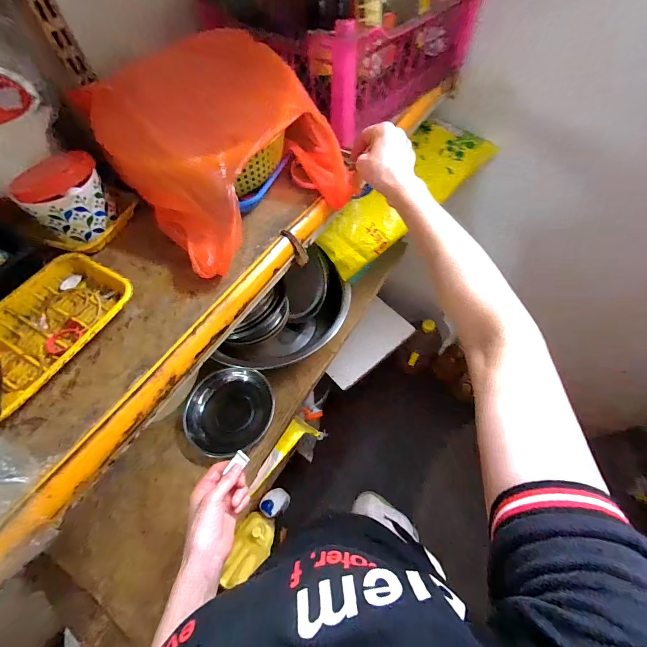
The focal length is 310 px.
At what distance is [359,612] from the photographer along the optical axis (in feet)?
0.64

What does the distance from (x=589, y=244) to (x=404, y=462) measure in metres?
0.96

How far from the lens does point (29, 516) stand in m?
0.24

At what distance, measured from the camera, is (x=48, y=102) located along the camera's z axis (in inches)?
14.71

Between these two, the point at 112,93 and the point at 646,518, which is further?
the point at 646,518

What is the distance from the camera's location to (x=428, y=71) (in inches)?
24.07

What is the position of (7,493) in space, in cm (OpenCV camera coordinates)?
(-25.2, 13.6, 24.5)

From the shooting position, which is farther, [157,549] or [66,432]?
[157,549]

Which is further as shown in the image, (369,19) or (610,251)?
(610,251)

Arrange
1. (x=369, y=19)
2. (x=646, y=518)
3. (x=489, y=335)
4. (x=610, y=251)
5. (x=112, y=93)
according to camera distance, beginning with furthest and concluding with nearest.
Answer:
1. (x=646, y=518)
2. (x=610, y=251)
3. (x=369, y=19)
4. (x=112, y=93)
5. (x=489, y=335)

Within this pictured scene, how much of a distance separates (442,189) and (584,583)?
2.455 ft

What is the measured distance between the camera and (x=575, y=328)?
1.16 m

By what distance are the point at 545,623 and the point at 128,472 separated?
67.9 centimetres

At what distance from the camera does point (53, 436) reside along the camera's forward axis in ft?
0.91

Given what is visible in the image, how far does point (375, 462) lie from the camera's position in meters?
1.22

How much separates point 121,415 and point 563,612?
13.20 inches

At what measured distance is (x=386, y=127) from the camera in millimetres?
386

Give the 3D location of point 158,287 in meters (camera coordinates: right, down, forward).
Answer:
(-0.195, -0.043, 0.362)

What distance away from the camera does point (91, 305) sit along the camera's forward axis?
1.134 ft

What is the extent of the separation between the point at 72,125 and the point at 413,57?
0.54 meters

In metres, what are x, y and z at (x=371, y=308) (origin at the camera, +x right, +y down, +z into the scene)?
(0.189, -0.060, 1.211)

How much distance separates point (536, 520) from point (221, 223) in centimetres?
35.2

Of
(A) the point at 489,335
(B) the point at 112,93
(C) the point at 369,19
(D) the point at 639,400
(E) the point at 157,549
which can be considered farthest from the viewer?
(D) the point at 639,400
